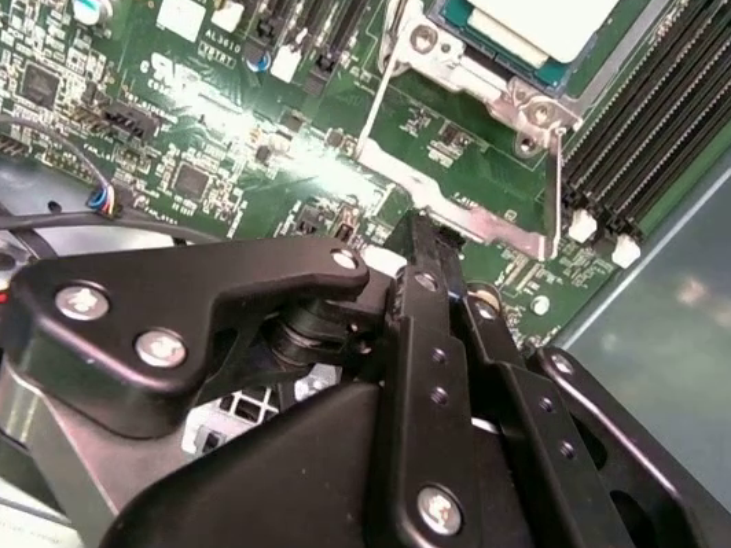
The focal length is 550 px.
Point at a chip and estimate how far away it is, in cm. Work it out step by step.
Location: (41, 83)
Endpoints: (22, 80), (58, 91)
Apparent size = √((58 − 22)² + (91 − 80)²) = 38 px
Physical size ≈ 1.2 cm
Depth = focal length × physical size ÷ apparent size = 550 × 1.2 ÷ 38 = 17.4 cm
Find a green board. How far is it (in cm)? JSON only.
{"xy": [221, 110], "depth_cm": 19.0}
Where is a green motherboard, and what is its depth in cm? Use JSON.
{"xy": [117, 48], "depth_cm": 18.0}
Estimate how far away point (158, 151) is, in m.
0.198
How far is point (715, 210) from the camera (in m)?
0.188
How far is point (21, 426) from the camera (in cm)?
6.9
